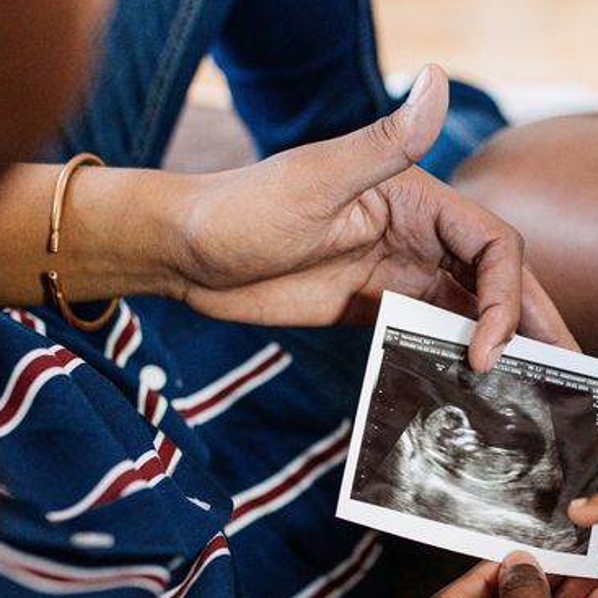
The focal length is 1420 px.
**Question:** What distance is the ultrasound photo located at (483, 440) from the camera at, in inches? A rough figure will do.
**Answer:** roughly 21 inches

